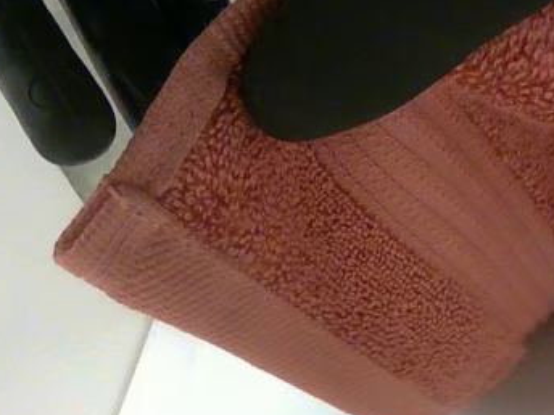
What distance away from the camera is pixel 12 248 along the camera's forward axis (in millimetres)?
497

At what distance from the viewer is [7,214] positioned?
1.690ft

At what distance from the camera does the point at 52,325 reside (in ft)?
1.606

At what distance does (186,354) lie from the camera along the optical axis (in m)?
0.528

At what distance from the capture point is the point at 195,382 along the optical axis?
0.470 m
